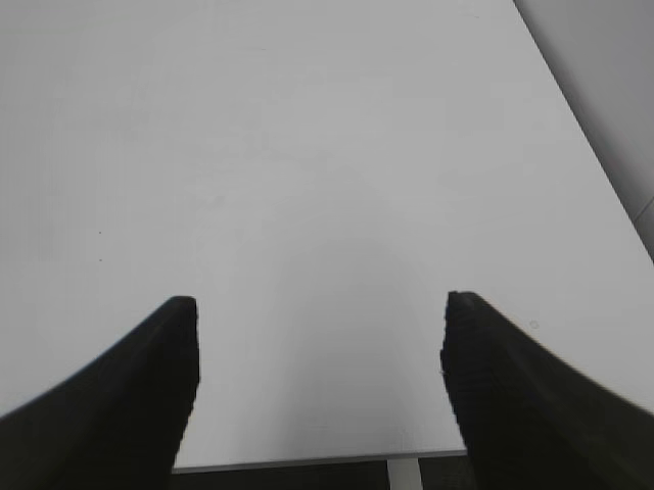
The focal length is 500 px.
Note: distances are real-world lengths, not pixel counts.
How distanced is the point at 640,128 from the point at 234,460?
1.432 ft

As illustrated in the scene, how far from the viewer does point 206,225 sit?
42.6cm

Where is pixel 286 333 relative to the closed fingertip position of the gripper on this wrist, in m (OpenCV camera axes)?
(-0.030, 0.054, 0.250)

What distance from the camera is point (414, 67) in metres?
0.559

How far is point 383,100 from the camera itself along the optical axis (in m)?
0.526

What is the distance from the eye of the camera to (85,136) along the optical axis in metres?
0.482

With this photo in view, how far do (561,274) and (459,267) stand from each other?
82 millimetres

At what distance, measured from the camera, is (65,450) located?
63mm

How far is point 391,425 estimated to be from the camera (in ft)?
1.099

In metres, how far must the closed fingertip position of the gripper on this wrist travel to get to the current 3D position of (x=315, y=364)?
0.248

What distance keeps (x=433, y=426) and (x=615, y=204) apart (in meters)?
0.267

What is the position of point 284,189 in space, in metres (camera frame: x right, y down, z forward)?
(-0.040, -0.034, 0.451)

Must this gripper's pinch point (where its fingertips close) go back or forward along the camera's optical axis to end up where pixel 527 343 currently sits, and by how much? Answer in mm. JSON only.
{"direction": "back", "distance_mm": 27}

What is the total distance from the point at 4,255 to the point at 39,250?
2.6cm

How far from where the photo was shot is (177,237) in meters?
0.418

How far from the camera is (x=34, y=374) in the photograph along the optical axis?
1.143 feet

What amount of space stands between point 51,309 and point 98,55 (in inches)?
12.22

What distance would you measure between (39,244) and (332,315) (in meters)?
0.245

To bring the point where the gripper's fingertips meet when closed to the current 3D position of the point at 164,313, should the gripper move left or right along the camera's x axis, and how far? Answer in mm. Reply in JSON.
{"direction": "left", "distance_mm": 33}

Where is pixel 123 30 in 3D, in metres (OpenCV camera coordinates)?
(-0.238, -0.227, 0.584)

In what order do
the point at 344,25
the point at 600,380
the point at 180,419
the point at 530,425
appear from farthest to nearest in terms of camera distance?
1. the point at 344,25
2. the point at 600,380
3. the point at 180,419
4. the point at 530,425

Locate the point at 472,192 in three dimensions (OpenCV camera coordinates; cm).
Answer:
(13.0, -3.1, 45.6)

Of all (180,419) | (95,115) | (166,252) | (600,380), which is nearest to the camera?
(180,419)

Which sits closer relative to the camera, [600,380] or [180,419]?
[180,419]

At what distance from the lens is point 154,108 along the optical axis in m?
0.508

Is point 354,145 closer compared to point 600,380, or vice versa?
point 600,380

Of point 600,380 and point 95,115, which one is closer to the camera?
point 600,380
